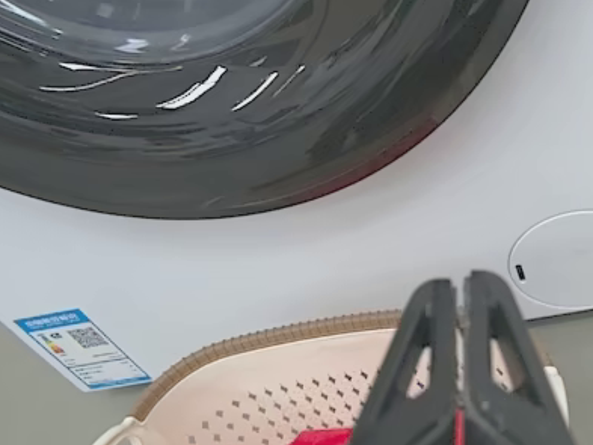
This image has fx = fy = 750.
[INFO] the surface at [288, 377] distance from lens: 0.571 m
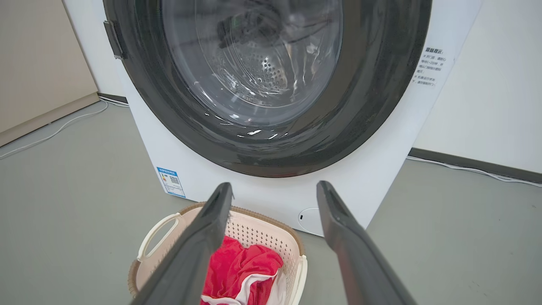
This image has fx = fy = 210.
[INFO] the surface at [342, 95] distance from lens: 0.303 m
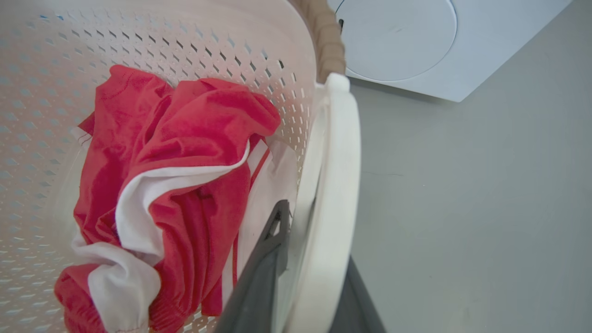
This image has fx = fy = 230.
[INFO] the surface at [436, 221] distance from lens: 0.255 m
